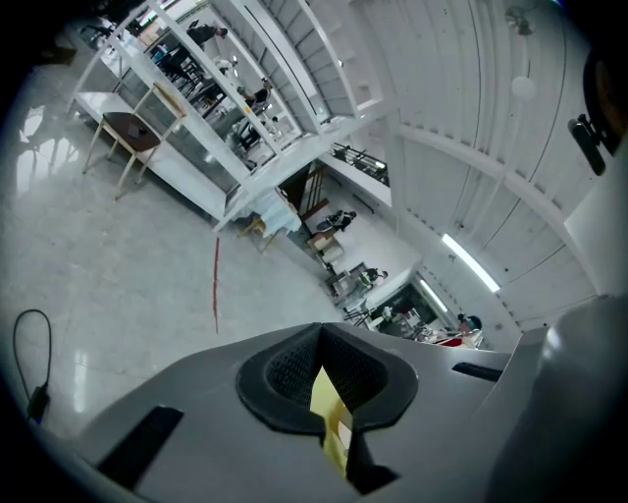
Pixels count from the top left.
Operator: the depth at the point at (443, 159), in m? A rough figure will do. Just the number.
Robot: 1.5
Operator: Give me the range from the camera to the point at (316, 134). (Unit: m) A rough figure will do. Just the number.
Robot: 1.3
Operator: Depth of the point at (449, 215) from the viewer, in m? A rough figure will do. Just the number.
Robot: 2.1
Operator: How far is it from the point at (449, 215) over to the point at (270, 179), in m? A rough figure will do. Just the number.
Robot: 3.0
Operator: Of the point at (424, 244) and the point at (270, 179), which lies nearer to the camera?
Robot: point at (270, 179)
Operator: Pick the farther one: the point at (282, 261) or the point at (264, 223).
Robot: point at (282, 261)
